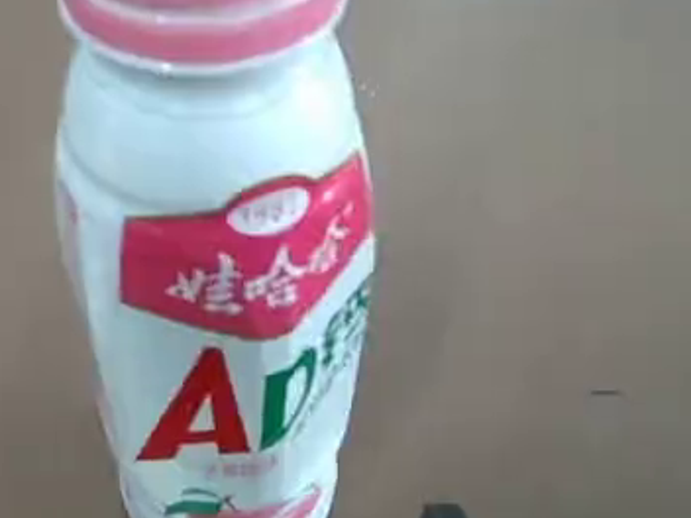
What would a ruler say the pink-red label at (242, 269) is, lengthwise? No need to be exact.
About 46mm
